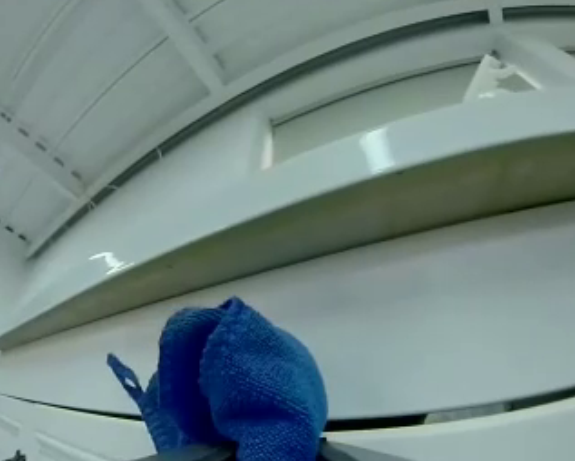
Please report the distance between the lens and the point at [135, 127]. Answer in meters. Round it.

2.26 meters

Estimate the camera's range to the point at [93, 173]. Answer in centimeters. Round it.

257 centimeters

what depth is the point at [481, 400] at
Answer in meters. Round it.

0.08 meters

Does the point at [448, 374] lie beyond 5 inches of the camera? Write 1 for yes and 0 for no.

0

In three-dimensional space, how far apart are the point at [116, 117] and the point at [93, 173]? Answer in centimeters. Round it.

77 centimeters

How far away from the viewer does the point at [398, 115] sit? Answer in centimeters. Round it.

142 centimeters

